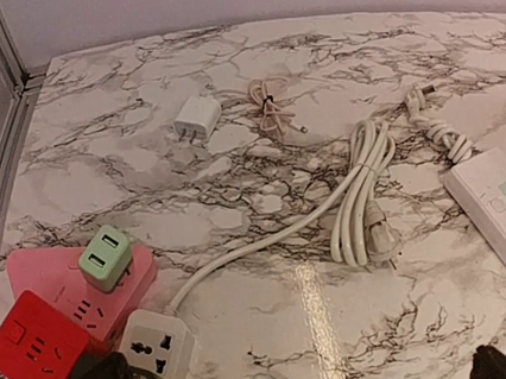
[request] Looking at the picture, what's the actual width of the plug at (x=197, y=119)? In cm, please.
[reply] Around 4 centimeters.
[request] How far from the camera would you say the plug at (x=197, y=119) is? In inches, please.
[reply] Around 17 inches.
